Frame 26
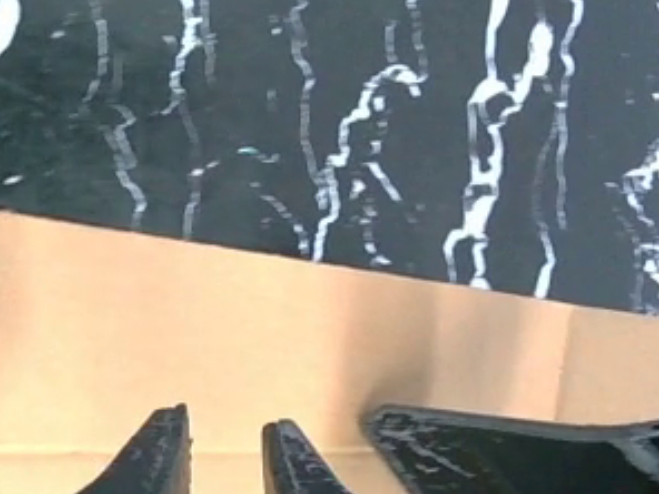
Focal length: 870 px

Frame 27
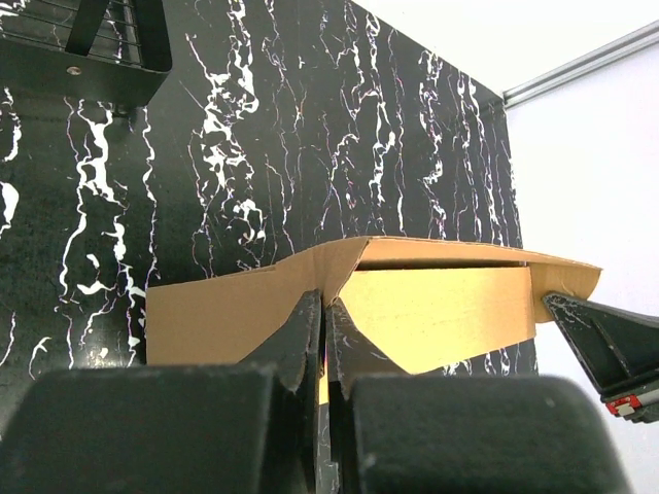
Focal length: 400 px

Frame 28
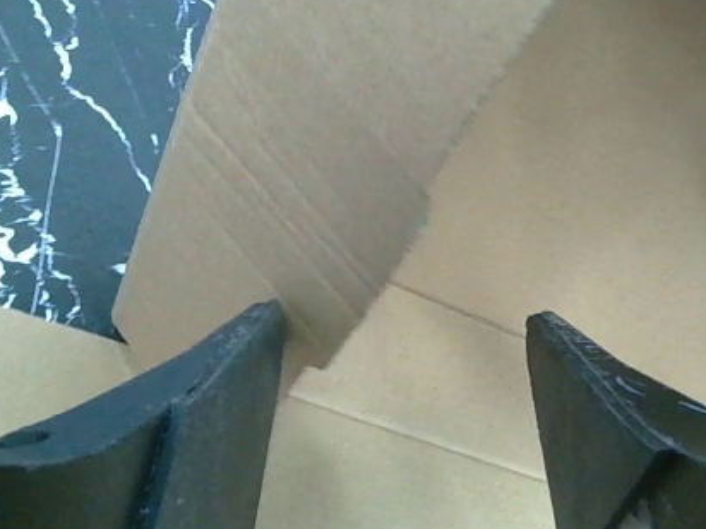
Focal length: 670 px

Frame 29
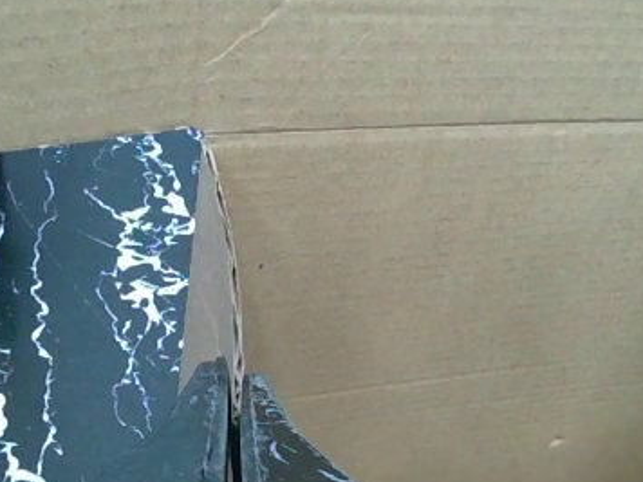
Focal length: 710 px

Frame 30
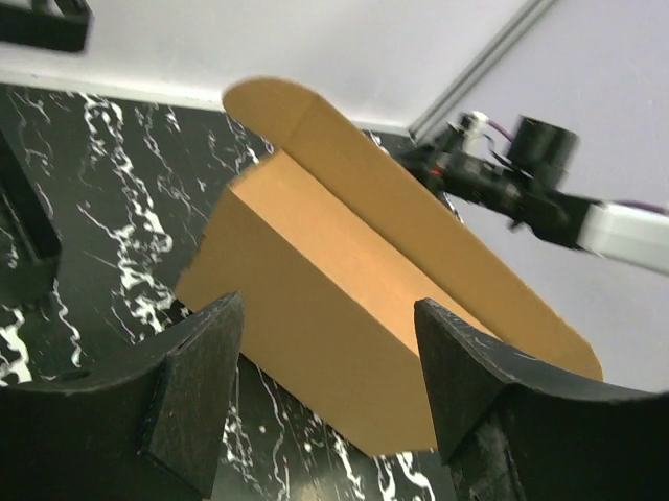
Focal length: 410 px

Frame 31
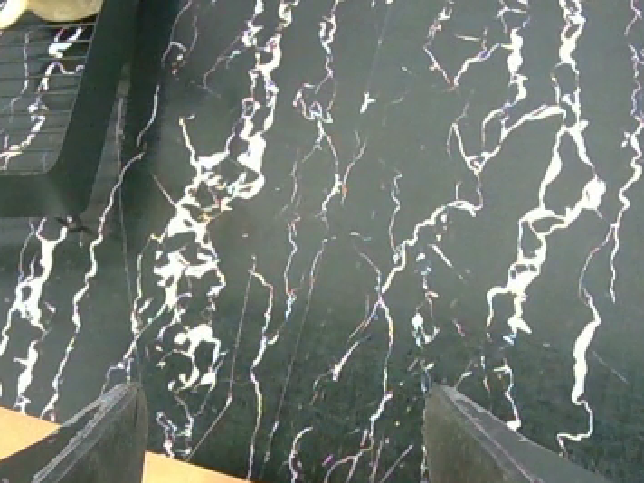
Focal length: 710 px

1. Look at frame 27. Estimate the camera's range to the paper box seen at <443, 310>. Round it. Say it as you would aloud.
twenty-four centimetres
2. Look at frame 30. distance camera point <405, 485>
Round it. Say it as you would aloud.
forty-two centimetres
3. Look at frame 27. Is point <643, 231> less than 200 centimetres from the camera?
yes
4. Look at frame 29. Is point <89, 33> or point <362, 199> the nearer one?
point <89, 33>
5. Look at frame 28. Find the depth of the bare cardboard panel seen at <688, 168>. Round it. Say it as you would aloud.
twenty-one centimetres
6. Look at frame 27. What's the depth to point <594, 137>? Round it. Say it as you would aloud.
seventy-three centimetres
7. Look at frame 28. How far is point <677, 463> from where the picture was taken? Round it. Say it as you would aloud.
seven centimetres
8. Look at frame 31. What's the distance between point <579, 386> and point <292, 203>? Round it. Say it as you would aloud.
twenty-one centimetres
